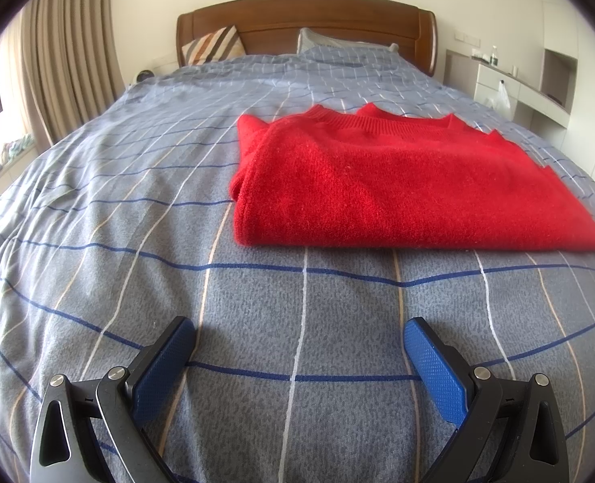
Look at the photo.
**What's the camera's distance to point 434,176? A rough figure will do.**
Roughly 138 mm

**Seen from the camera, which is farther off, point 92,154 or point 331,432?**
Point 92,154

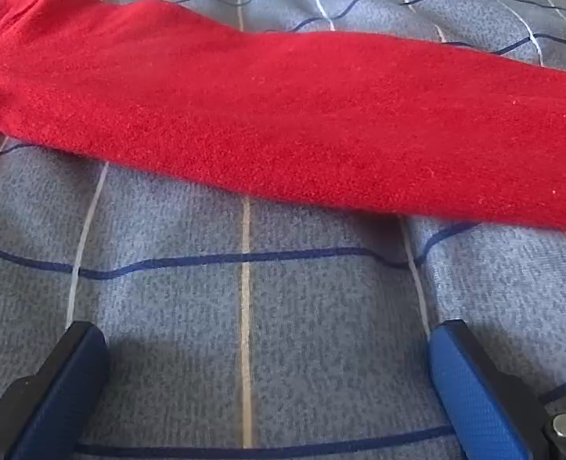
**What's the camera's distance to point 275,194? A rough figure will do.**
Roughly 131 mm

**Seen from the camera, which is farther off, point 537,85 or point 42,238?**
Point 537,85

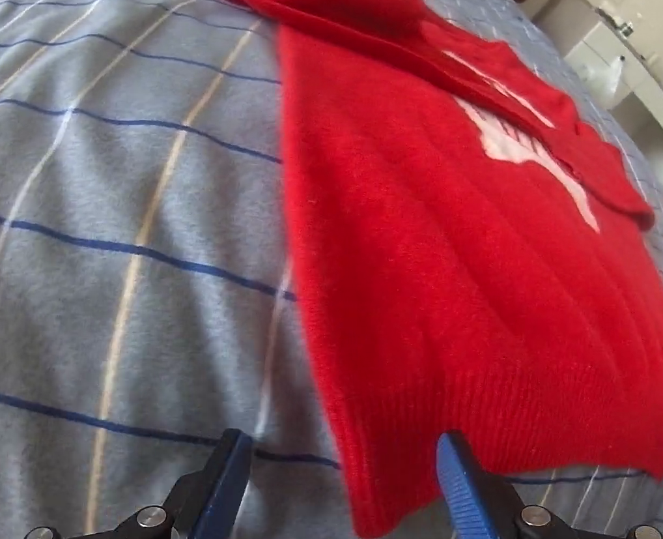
**What's the camera's distance to point 225,83? A rough figure will do.**
Roughly 161 mm

**Seen from the camera, which is farther off, point 251,233 or point 383,133?**
Point 383,133

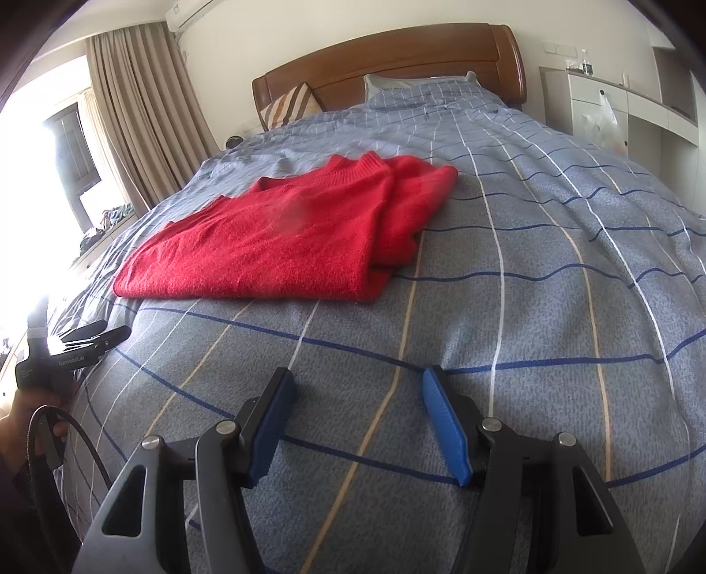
**What's the camera's distance to point 447,189? A rough figure will do.**
Roughly 200 mm

**Seen from the camera, which is farther off, point 469,444 or point 577,311?**
Point 577,311

